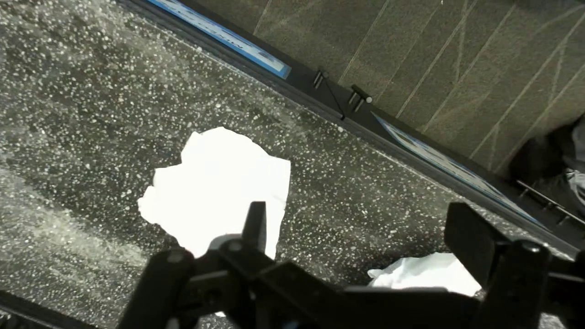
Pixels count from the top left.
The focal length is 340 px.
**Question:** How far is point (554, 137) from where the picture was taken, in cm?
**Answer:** 110.0 centimetres, roughly.

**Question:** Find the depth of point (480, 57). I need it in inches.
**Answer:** Depth: 41.5 inches.

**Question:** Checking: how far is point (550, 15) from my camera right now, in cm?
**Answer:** About 101.1 centimetres.

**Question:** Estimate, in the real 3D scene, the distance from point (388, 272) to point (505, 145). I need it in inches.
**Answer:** It's about 42.6 inches.

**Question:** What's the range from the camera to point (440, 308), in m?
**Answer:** Point (440, 308) sits about 0.088 metres away.

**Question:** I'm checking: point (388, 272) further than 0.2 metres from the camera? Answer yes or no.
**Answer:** yes

